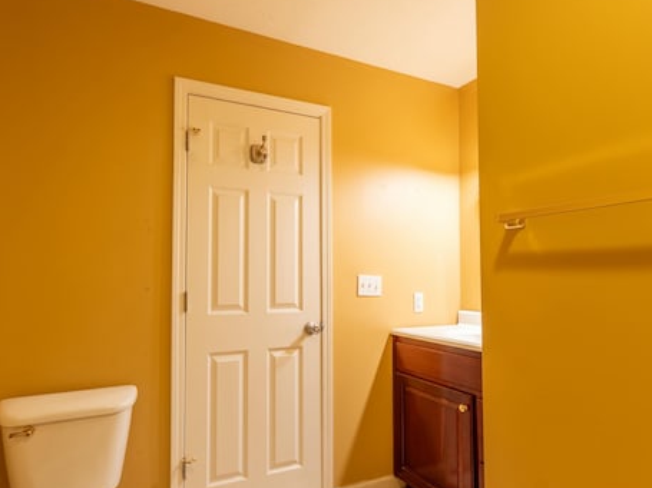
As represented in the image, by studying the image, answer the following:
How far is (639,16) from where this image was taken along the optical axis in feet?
3.04

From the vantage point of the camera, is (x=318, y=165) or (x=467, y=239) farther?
(x=467, y=239)

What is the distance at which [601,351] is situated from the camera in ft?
3.08

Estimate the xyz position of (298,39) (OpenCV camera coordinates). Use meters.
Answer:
(-0.16, -1.04, 2.00)

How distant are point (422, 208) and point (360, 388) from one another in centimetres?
112

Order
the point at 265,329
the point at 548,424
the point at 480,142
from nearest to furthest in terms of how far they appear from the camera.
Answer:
the point at 548,424, the point at 480,142, the point at 265,329

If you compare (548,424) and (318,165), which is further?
(318,165)

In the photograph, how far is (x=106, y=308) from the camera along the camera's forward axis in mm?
1479

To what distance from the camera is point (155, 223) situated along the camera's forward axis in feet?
5.28

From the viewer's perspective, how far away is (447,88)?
102 inches

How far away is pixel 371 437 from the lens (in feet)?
6.93

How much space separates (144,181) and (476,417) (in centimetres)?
176

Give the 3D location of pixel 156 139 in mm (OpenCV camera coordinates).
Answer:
(-761, -465, 1641)

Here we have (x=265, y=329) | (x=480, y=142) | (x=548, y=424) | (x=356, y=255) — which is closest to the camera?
(x=548, y=424)

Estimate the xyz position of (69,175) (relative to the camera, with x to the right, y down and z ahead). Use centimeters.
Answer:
(-106, -28, 145)

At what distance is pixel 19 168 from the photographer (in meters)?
1.37

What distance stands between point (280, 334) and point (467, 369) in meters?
0.86

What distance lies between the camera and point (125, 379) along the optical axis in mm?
1485

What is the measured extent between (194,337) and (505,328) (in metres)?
1.21

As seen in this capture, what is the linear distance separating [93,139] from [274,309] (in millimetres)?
1105

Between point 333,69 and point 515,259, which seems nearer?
point 515,259

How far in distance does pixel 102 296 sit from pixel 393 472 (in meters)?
1.82

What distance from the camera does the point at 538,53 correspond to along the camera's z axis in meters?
1.10
